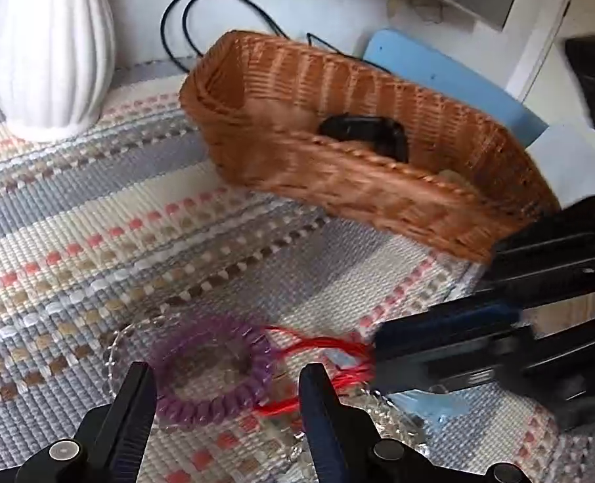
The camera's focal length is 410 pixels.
depth of point (269, 149) relative to point (400, 366), how much more
Tell me briefly.
87 millimetres behind.
Has point (242, 399) got more than 90 millimetres of space between it and the camera? (Y/N)
Y
Could you check which is nearer to the camera, point (7, 276) or point (402, 184)? Tell me briefly.
Going with point (7, 276).
Point (203, 67) — depth? Tell me briefly.
Its depth is about 239 millimetres.
